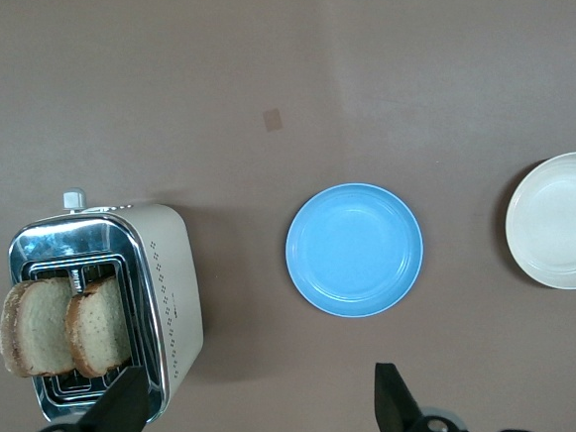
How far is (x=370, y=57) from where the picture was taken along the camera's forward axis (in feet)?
1.830

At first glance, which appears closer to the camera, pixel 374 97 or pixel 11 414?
pixel 374 97

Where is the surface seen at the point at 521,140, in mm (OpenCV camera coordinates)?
(342, -111, 562)

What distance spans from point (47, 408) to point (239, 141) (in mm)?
415

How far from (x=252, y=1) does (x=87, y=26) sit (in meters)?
0.244

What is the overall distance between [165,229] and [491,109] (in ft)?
1.604

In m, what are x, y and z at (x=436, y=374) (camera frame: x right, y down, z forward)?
(0.235, 0.250, 0.596)

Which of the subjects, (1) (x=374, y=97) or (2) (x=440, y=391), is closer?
(1) (x=374, y=97)

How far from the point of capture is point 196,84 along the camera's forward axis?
1.864ft

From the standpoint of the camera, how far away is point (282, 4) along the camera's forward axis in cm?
55.5

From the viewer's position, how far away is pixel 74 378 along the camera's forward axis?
0.430m

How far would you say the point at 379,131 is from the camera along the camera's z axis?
0.567 meters

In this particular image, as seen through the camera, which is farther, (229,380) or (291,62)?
(229,380)

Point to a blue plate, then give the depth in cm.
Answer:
(354, 249), 57.3 cm

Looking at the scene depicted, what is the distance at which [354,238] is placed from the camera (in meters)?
0.572

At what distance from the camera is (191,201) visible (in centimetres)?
58.4

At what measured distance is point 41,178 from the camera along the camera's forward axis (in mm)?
587

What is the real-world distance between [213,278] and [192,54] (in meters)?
0.335
